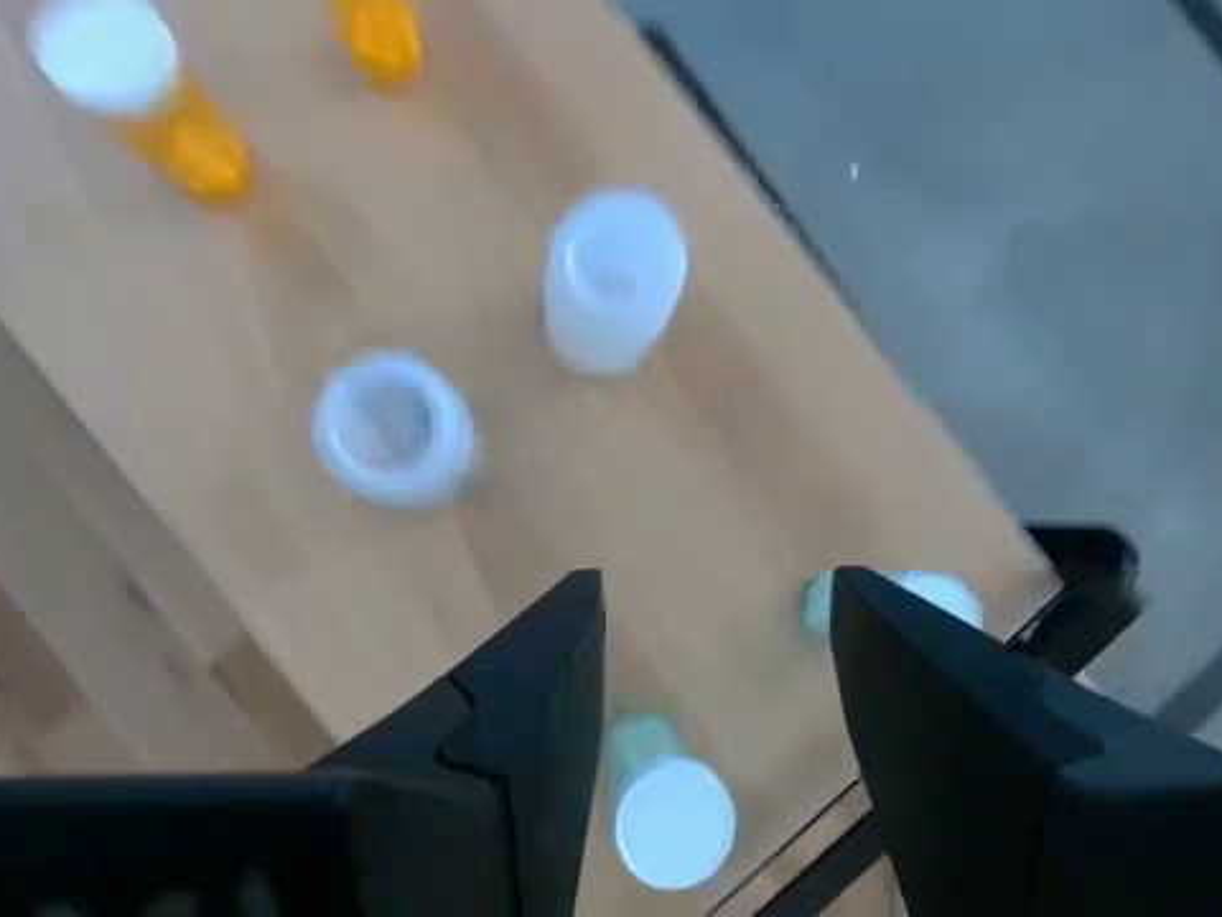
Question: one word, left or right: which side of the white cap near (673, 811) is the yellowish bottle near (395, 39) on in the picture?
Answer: left

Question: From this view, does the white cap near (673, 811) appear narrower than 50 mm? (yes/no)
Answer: Yes

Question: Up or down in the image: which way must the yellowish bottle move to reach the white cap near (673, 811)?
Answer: down

